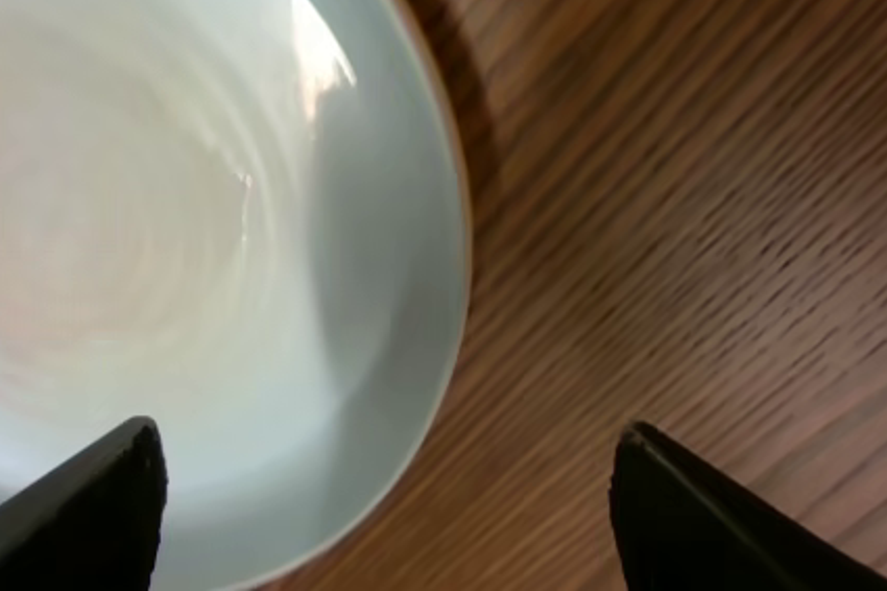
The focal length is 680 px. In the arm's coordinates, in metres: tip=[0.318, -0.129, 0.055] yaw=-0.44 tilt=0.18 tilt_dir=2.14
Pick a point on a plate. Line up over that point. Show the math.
Plate: at (94, 201)
Going straight down, the gripper lands at: (421, 304)
Offset right in the picture ~ -0.076 m
Offset up in the picture ~ 0.016 m
Picture right, in the arm's axes = (cos(yaw), sin(yaw)) = (cos(-0.44), sin(-0.44)) = (0.905, -0.426)
Picture up, in the arm's axes = (-sin(yaw), cos(yaw)) = (0.426, 0.905)
Move = offset right * picture right + offset up * picture up = -0.076 * (0.905, -0.426) + 0.016 * (0.426, 0.905) = (-0.062, 0.047) m
Target = tip + move = (0.318, -0.129) + (-0.062, 0.047) = (0.256, -0.082) m
Distance to move = sqrt((-0.062)**2 + 0.047**2) = 0.078 m
Lined up already (within 0.02 m)? 0.078 >= 0.02, so no
